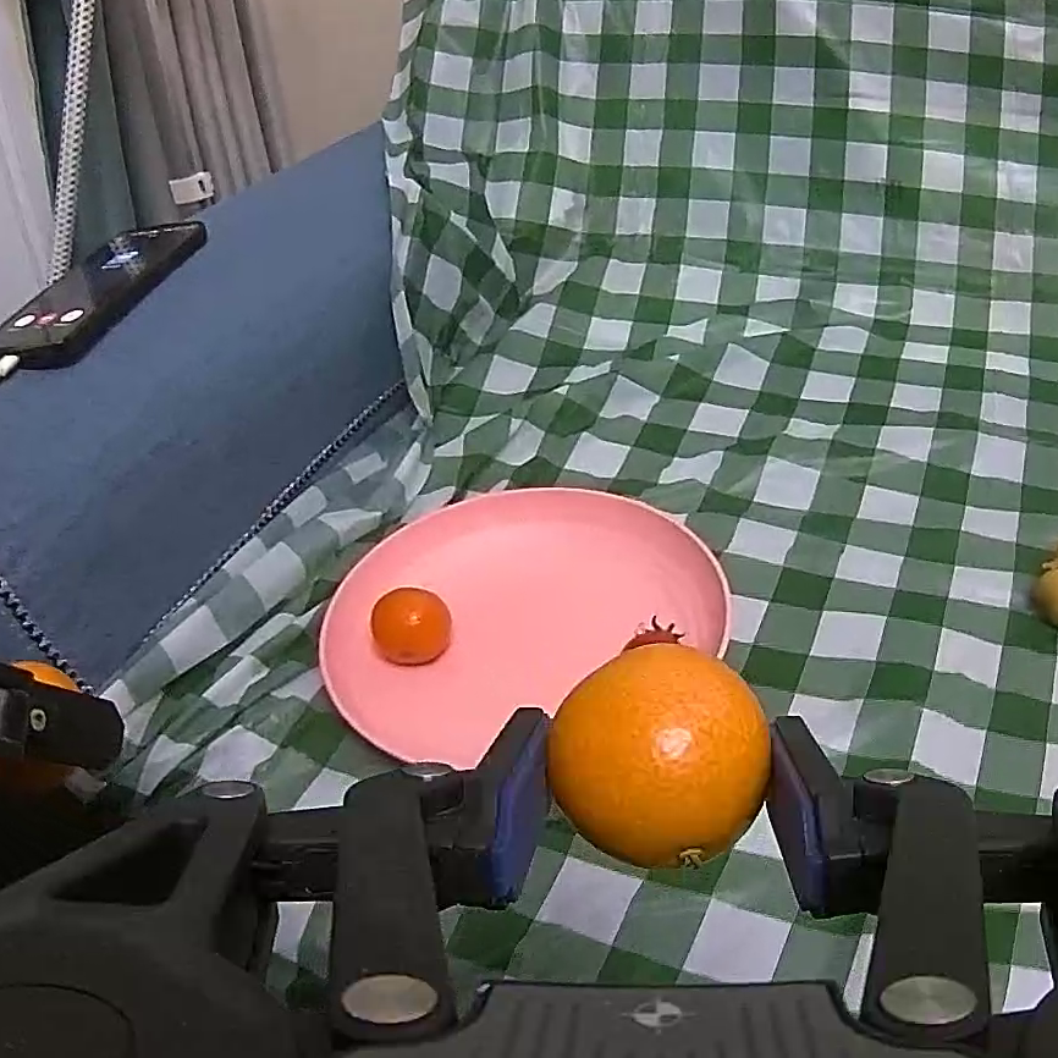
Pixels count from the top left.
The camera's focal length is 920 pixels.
Which way, rightward or leftward in the camera's view, must the phone be slid to knock into the small orange fruit at 409,620?
A: rightward
B: leftward
A
To centre the phone in a zoomed-in view, which direction should the image itself be dragged, right or left?
A: left
B: right
B
